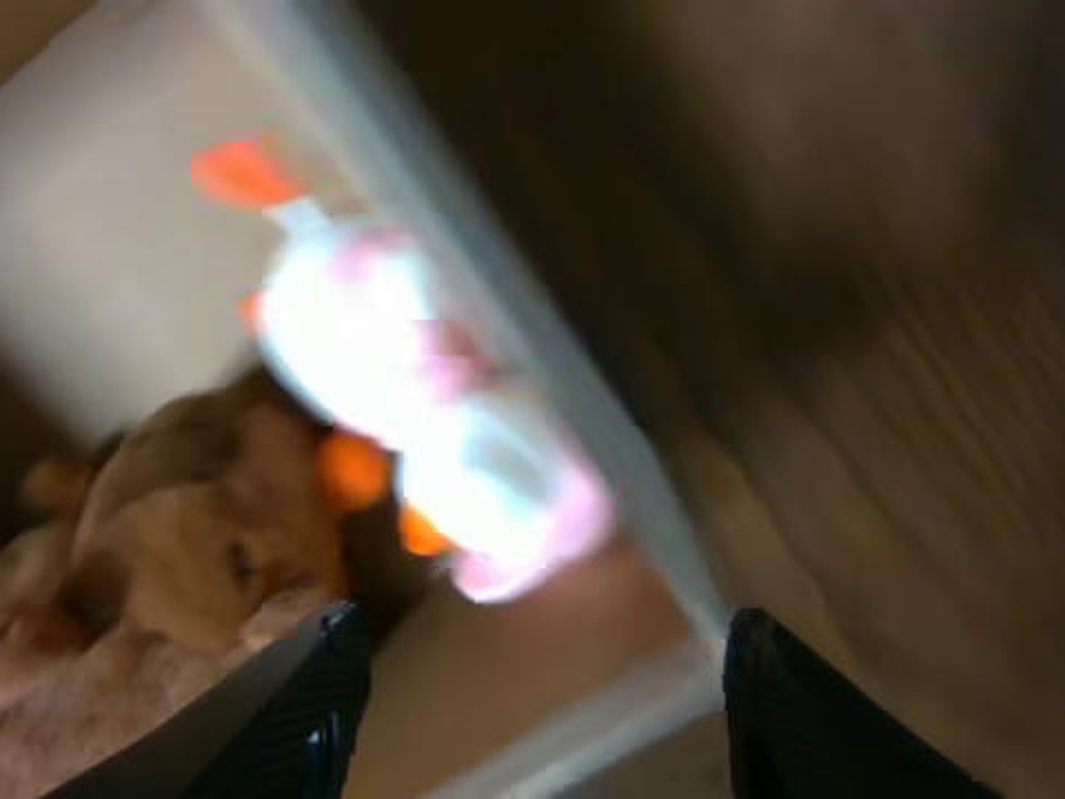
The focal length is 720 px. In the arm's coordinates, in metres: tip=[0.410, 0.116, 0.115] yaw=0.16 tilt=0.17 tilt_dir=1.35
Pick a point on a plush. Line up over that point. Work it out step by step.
Plush: pixel (147, 553)
Where the gripper would land: (514, 402)
Gap right in the picture ≈ -0.081 m
Gap up in the picture ≈ -0.015 m
Picture right, in the arm's axes = (cos(yaw), sin(yaw)) = (cos(0.16), sin(0.16)) = (0.987, 0.159)
Picture up, in the arm's axes = (-sin(yaw), cos(yaw)) = (-0.159, 0.987)
Move = gap right × picture right + gap up × picture up = -0.081 × (0.987, 0.159) + (-0.015) × (-0.159, 0.987) = (-0.078, -0.028) m
Goal = tip + move = (0.410, 0.116) + (-0.078, -0.028) = (0.332, 0.088) m
Length of the move = √((-0.078)² + (-0.028)²) = 0.083 m
Lined up before the move (within 0.02 m)? 0.083 ≥ 0.02, so no
